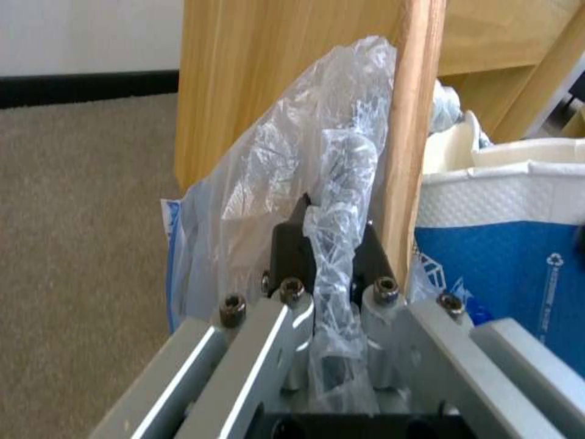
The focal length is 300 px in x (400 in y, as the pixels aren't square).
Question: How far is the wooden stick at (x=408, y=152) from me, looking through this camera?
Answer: 12.8cm.

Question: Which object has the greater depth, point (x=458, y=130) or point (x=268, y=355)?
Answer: Point (x=458, y=130).

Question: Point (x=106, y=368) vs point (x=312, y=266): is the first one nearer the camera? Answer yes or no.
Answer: No.

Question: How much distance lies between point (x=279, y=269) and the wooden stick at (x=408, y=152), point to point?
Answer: 6.9cm.

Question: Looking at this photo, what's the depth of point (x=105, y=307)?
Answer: 44.1cm.

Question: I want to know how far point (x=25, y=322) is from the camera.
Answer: 39.6cm.

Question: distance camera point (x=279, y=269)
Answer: 10.8cm.

